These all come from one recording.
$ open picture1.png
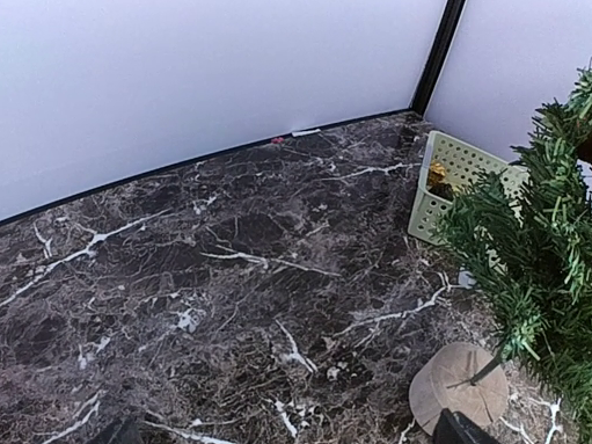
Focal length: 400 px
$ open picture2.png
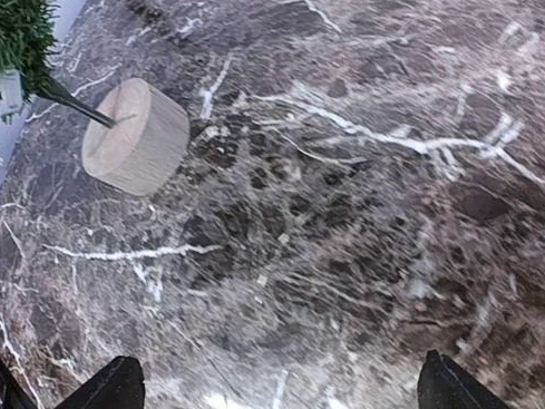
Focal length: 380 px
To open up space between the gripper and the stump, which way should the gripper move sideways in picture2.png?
Right
